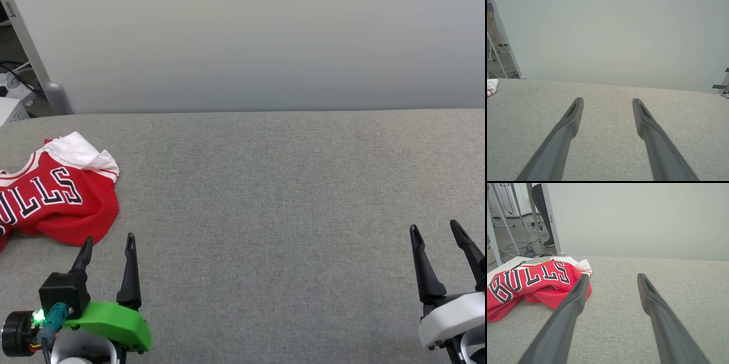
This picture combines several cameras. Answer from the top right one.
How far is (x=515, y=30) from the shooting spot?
0.639 metres

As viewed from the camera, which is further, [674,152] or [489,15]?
[489,15]

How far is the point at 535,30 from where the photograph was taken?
24.47 inches

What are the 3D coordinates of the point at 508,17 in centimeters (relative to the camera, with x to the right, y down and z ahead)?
(-51.8, -38.5, 60.6)

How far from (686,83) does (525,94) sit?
2.383 feet

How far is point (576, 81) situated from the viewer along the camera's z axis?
0.751 m

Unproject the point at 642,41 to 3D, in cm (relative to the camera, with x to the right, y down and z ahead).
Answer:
(15.8, -22.8, 57.0)

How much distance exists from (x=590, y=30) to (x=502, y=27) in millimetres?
506

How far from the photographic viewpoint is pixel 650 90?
0.445 meters

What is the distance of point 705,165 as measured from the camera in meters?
0.218

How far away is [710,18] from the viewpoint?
48.4 centimetres

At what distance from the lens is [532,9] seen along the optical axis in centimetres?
56.8

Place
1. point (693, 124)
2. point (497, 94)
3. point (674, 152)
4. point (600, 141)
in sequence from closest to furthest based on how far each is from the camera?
point (674, 152) → point (600, 141) → point (693, 124) → point (497, 94)

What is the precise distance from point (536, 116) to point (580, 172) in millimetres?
186

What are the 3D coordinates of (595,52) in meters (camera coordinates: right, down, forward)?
(-0.061, -0.196, 0.635)

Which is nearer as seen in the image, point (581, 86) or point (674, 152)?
point (674, 152)

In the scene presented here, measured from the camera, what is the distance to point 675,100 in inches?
15.28

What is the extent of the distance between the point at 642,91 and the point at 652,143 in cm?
37.3

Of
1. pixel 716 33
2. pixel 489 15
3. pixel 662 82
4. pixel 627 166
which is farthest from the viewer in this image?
pixel 489 15

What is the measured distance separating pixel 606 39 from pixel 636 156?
0.521m

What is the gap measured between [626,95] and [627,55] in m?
0.289

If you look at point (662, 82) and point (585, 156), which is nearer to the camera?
point (585, 156)

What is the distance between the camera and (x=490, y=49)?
187.5 cm
